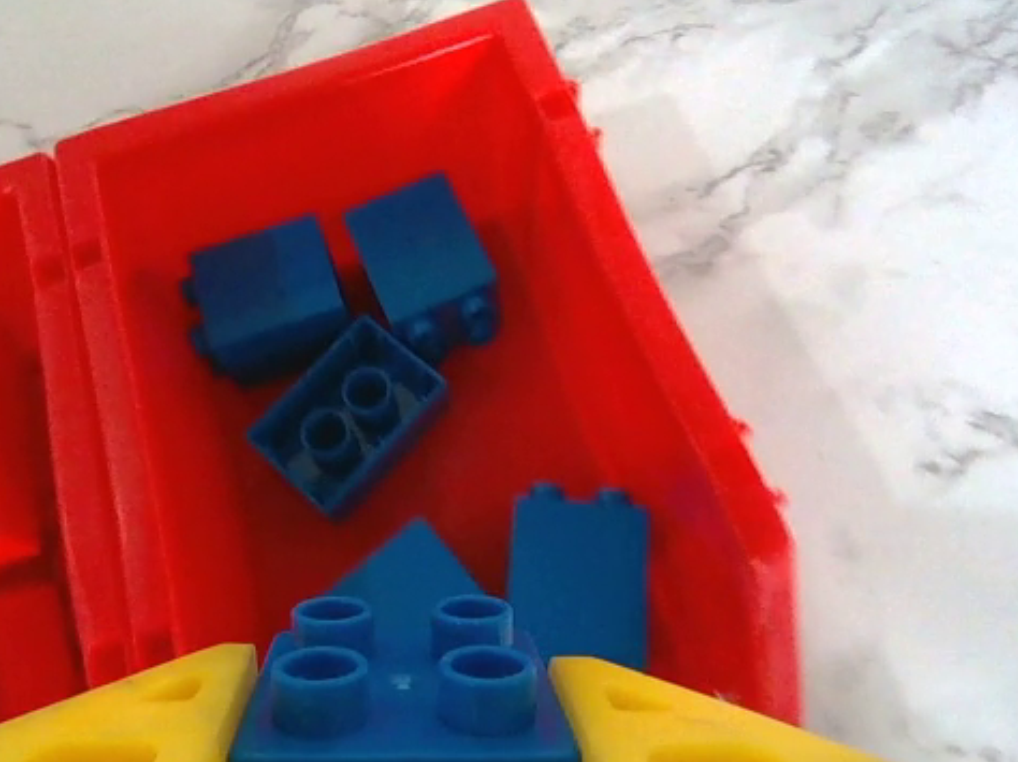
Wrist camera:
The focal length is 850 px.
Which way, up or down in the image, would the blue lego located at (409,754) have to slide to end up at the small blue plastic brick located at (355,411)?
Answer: Up
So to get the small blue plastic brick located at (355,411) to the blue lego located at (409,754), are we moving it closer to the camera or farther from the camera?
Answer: Closer
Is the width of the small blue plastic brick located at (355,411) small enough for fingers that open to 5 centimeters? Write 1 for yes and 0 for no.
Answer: 1
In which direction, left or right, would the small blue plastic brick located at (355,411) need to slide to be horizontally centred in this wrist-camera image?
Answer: Right
